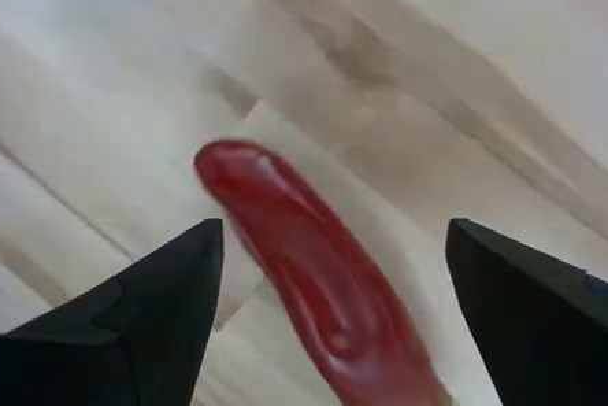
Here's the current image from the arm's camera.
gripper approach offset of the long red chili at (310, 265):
1.2 inches.
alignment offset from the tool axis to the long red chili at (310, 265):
Left by 0.3 inches, down by 1.0 inches.
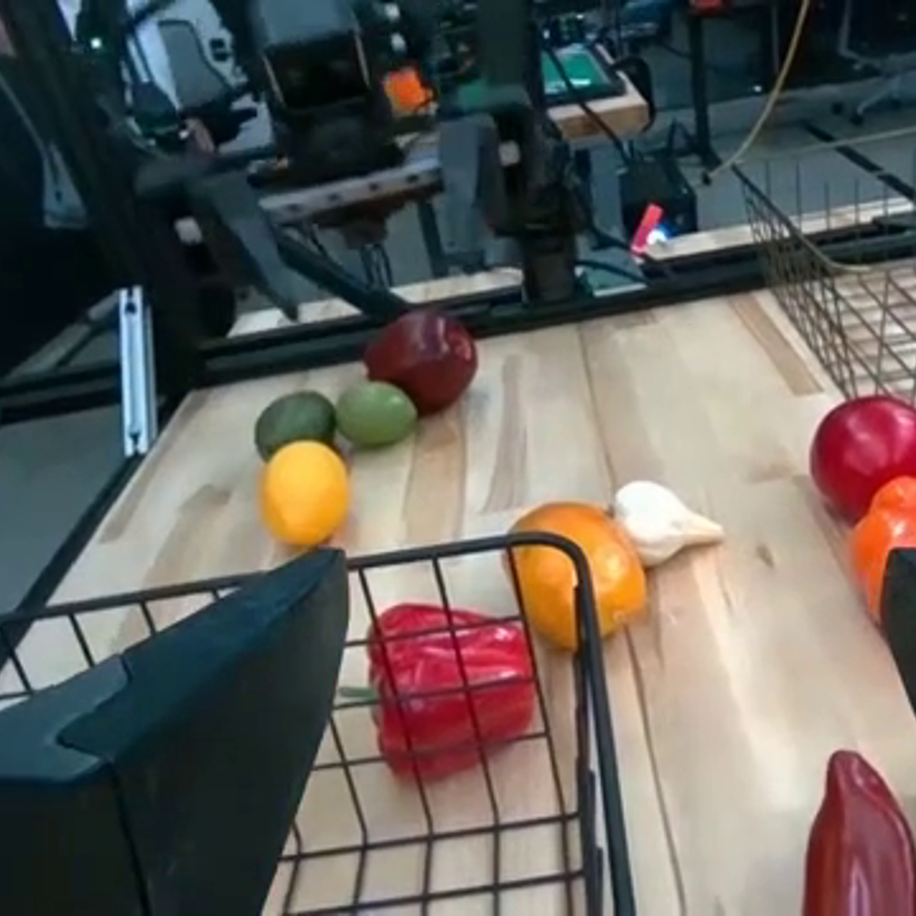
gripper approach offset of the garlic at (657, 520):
12.1 inches.
